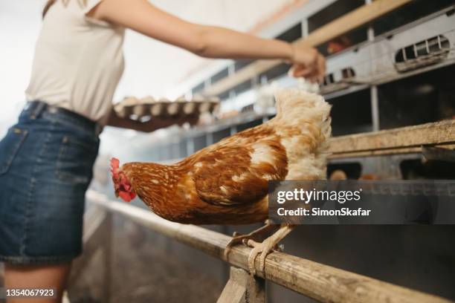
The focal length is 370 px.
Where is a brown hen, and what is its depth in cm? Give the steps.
Pixel: (237, 173)
Opposite edges: (126, 200), (329, 134)
Size in the image = √((329 − 126)² + (200 − 134)²) = 213 px
Real size ≈ 41.5 cm
Distance = focal length × real size / size in the image = 370 × 41.5 / 213 = 72.1 cm
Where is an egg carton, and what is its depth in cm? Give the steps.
Pixel: (164, 107)
Opposite edges: (114, 109), (218, 105)
Size in the image = √((218 − 114)² + (109 − 105)²) = 104 px
Real size ≈ 25.3 cm
Distance = focal length × real size / size in the image = 370 × 25.3 / 104 = 90.0 cm
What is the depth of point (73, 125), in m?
0.784
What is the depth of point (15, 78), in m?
0.811
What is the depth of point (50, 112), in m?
0.765
